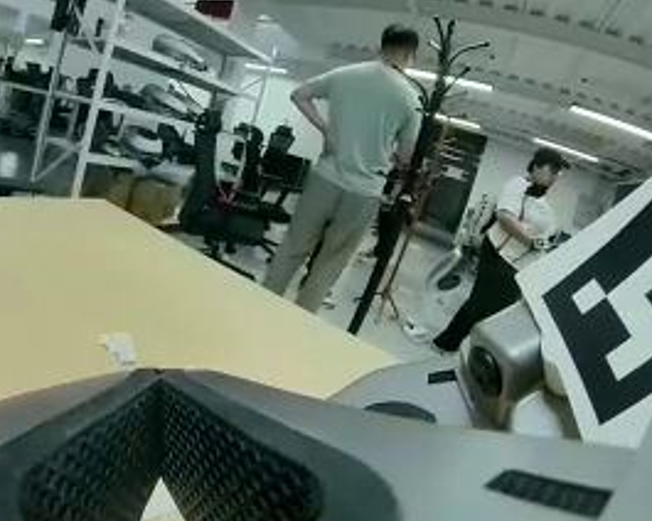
Answer this for the image: the point at column 84, row 301 closer to the camera than the point at column 6, row 325? Yes or no?
No
Does the camera see the point at column 47, row 362 from a shorter distance than the point at column 173, row 355? Yes or no?
Yes
Depth reading at the point at column 394, row 18?
3.57 m
Is the point at column 298, row 237 or is the point at column 139, row 136 the farther one from the camera?
The point at column 139, row 136
